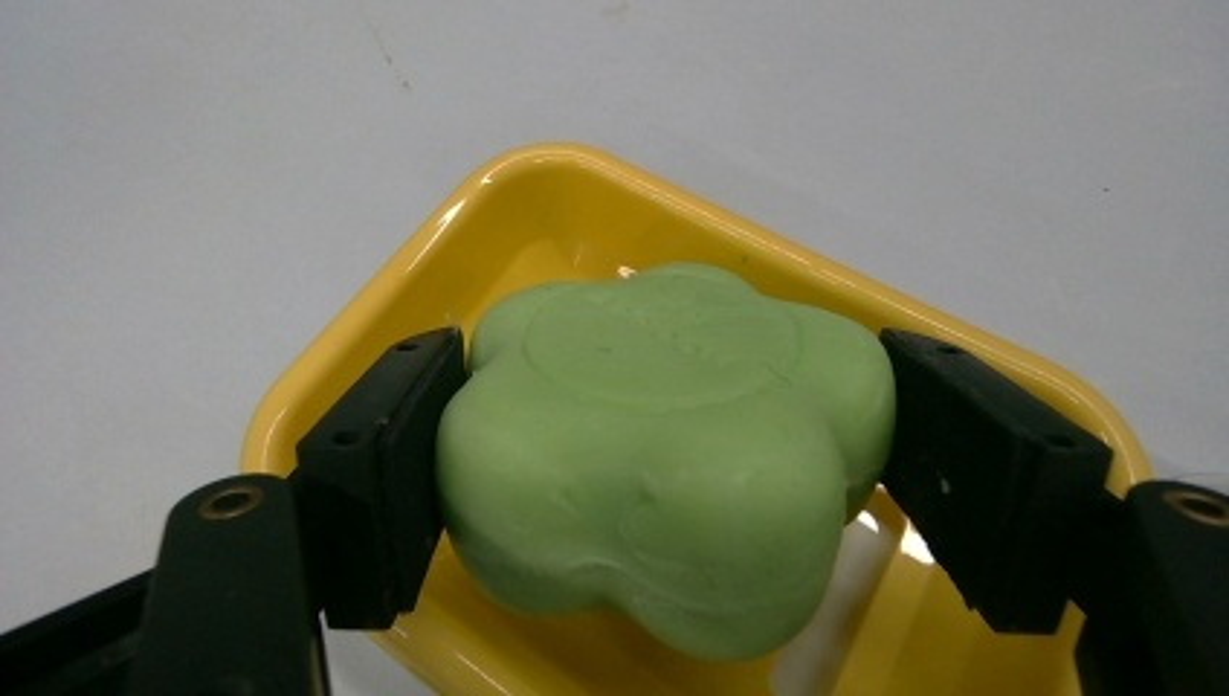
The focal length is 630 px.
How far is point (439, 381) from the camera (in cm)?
8.4
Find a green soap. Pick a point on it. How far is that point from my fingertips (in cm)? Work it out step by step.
Where the fingertips would meet: at (663, 384), depth ≈ 11.2 cm
Green soap: at (659, 448), depth ≈ 6.6 cm
Ahead = object depth − fingertip depth = 6.6 − 11.2 = -4.6 cm
Right of the fingertips ≈ -0.4 cm
Down from the fingertips ≈ 0.4 cm
Total distance = √(ahead² + right² + down²) = √((-4.6)² + (-0.4)² + 0.4²) = 4.6 cm
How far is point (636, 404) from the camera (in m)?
0.071
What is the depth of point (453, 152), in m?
0.176
